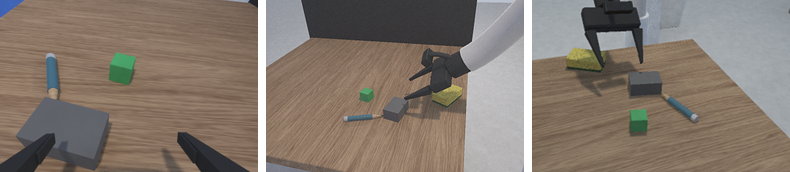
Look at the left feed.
(1) the move, not forward, that aims the claw at the cube located at 121,68?
Solution: Move 0.4 in right and 1.7 in up to align with the cube located at 121,68.
(2) Lining up with the marker — what's the left/right and up/down move for the gripper?
Solution: Approximately 3.7 in left and 1.2 in up.
(3) Would moving the gripper 2.9 in in its pointing direction leave it still before the cube located at 121,68? Answer yes or no.
Solution: Yes.
(4) Measure how far the block located at 68,130 is from the gripper's fingertips.
Solution: Around 2.2 in, I'd say.
